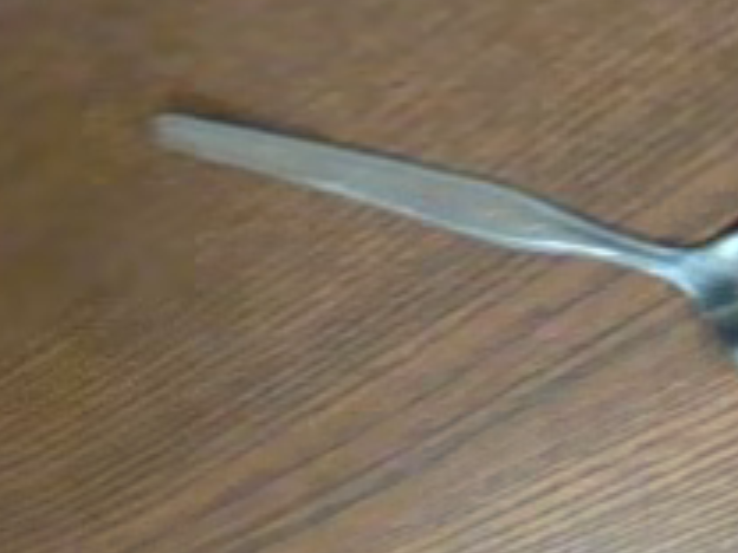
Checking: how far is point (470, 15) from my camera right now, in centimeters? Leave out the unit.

19.3

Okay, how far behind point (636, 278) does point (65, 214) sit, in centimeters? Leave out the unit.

4.1

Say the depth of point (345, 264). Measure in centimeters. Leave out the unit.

21.4

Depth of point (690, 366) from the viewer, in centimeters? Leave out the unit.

19.4

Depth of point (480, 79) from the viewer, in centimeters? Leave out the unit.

19.6

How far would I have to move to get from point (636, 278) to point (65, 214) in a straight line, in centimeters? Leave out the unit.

11.4

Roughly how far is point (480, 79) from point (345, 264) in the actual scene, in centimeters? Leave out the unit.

4.2

